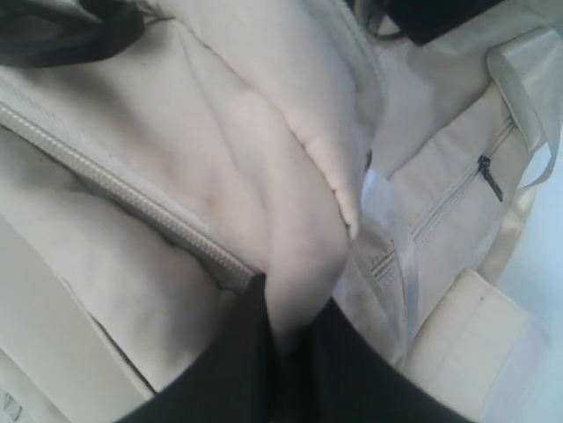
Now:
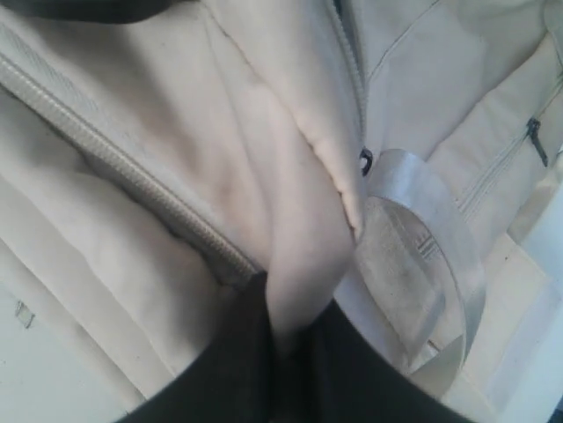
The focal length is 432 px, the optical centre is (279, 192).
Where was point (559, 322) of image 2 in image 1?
[547, 361]
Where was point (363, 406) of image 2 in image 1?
on the gripper
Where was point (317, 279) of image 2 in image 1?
moved
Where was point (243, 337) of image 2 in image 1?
on the gripper
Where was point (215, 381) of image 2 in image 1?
on the gripper
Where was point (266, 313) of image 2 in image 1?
on the gripper
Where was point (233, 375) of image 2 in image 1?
on the gripper
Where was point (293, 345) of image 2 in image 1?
on the gripper
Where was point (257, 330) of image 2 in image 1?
on the gripper
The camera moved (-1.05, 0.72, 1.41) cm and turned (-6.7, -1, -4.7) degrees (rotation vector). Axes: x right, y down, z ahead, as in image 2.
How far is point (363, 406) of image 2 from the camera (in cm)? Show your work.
Same point in image 1: it moves with the camera, so can't triangulate
Estimated depth ≈ 6.2 cm
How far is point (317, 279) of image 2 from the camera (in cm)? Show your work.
Same point in image 1: it moved, so can't triangulate
Estimated depth ≈ 9.7 cm
